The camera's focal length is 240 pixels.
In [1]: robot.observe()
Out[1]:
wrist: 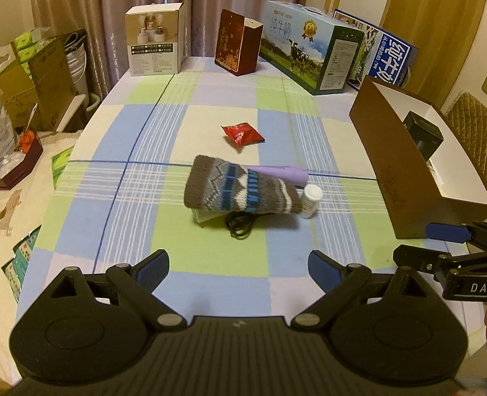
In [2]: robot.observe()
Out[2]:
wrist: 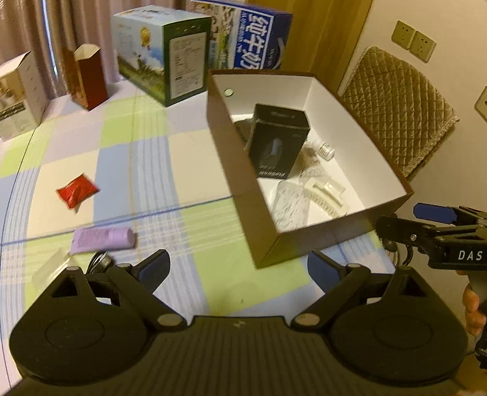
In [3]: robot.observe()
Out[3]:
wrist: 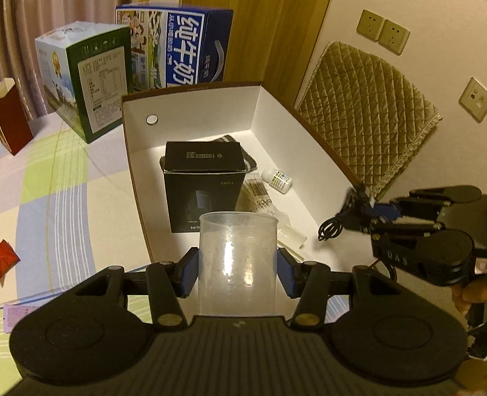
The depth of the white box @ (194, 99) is 35 cm.
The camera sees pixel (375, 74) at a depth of 52 cm.
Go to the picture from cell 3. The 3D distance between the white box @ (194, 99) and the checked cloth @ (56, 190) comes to 28 cm.
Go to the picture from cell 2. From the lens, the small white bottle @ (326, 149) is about 45 cm away.
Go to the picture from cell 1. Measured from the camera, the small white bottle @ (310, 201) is 29 cm away.
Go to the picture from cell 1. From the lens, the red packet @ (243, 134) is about 38 cm away.
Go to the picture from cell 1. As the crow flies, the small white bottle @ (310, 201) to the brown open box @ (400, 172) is 18 cm.
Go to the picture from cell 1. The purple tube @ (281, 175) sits 34 cm from the camera.
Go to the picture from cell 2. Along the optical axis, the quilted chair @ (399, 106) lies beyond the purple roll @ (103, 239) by 32 cm.
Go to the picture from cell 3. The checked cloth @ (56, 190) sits 30 cm from the camera.
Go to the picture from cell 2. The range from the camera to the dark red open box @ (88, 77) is 39 cm.
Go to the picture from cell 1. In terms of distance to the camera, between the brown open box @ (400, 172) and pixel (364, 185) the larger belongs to pixel (364, 185).
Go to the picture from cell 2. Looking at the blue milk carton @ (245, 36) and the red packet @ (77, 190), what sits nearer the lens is the red packet.
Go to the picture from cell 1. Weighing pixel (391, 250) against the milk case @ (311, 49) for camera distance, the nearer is pixel (391, 250).
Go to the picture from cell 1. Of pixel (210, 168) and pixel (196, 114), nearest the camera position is pixel (210, 168).
